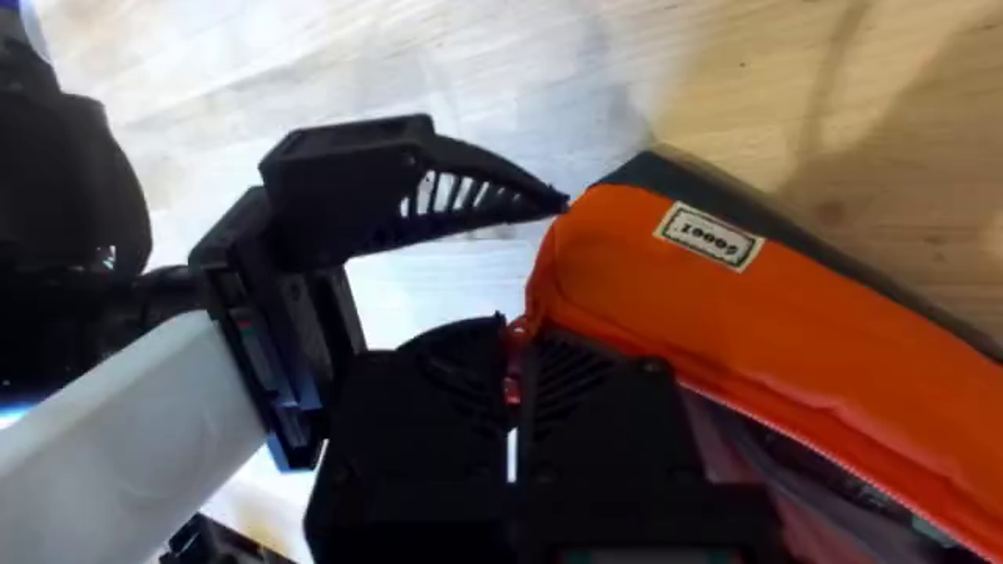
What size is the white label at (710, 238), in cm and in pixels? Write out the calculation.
Real size ≈ 3.8 cm
Endpoints: (664, 218), (754, 257)
Apparent size = √((754 − 664)² + (257 − 218)²) = 98 px
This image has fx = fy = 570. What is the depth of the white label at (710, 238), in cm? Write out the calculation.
Distance from the camera = focal length × real size ÷ apparent size = 570 × 3.8 ÷ 98 = 22.1 cm
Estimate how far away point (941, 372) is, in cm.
19.9
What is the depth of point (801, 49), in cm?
22.9
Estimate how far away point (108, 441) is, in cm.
15.4
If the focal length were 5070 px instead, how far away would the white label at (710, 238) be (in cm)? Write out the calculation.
Distance from the camera = focal length × real size ÷ apparent size = 5070 × 3.8 ÷ 98 = 196.6 cm
